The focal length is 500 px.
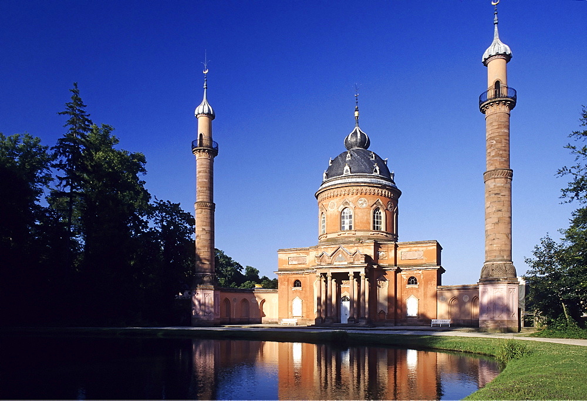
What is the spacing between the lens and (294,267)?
4522cm

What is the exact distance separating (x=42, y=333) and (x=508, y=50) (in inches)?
1452

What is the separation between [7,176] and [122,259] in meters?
10.3

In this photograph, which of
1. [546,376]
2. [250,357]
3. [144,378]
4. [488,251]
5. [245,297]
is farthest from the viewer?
[245,297]

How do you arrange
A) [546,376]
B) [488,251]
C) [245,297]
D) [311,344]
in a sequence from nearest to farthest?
[546,376] → [311,344] → [488,251] → [245,297]

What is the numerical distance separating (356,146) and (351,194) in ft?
22.3

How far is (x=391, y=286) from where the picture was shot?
134 ft

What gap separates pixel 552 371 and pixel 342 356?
932cm

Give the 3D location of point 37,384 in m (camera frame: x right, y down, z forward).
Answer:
(-7.31, 5.24, 14.30)

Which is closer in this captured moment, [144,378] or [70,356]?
[144,378]

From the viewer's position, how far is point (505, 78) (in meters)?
34.0

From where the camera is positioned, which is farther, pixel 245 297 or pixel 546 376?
pixel 245 297

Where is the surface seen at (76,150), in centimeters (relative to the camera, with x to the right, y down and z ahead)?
(-1802, -416, 4144)

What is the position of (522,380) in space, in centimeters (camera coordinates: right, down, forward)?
(541, 423, 1180)

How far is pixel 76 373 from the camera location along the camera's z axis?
16.5 meters

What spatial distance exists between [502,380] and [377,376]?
13.7ft

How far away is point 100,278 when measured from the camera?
39.2 meters

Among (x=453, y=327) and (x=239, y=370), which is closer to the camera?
(x=239, y=370)

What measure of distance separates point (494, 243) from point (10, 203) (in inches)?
1302

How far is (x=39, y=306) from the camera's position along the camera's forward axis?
3809 centimetres

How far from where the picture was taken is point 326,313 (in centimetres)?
4034

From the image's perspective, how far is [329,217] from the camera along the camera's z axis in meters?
44.9

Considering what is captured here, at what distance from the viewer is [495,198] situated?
32188 mm
